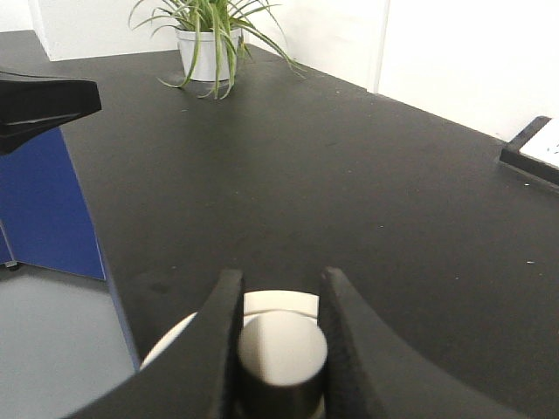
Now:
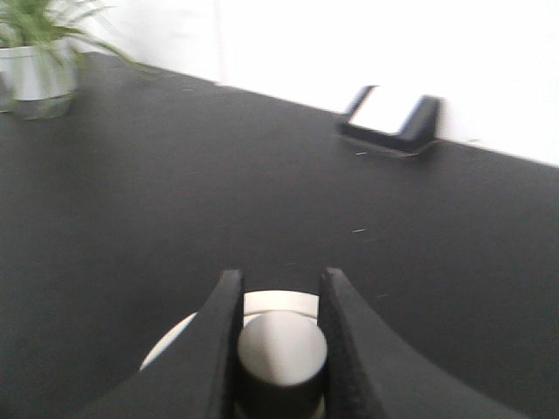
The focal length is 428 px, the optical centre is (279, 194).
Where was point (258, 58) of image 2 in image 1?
[419, 72]
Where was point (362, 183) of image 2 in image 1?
[530, 216]
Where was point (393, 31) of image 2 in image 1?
out of view
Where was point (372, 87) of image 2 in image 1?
[546, 119]
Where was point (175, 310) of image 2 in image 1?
hidden
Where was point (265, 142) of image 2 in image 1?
[420, 155]
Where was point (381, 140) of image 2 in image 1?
[555, 175]
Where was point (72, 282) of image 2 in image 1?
[244, 248]
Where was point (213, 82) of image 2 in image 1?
[364, 88]
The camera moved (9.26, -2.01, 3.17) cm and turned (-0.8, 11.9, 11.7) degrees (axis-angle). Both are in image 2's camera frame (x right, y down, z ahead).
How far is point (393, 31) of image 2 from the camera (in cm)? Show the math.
Match in image 1: out of view, so can't triangulate
Depth ≈ 71.4 cm
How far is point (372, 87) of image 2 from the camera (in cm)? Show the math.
Match in image 1: (546, 119)
Lens distortion: small
With the camera's turn undone = (546, 119) rotated by (0.8, -11.9, -11.7) degrees = (418, 81)
Shift in x = 418 − 372 = 46 px
Pixels from centre = 418 − 279 = 139 px
Depth = (focal length × move right − pixels from centre × move ahead) / shift = (428 × 9.26 − 139 × 3.17) / 46 = (3963.28 − 440.63) / 46 = 3522.65 / 46 = 76.6 cm
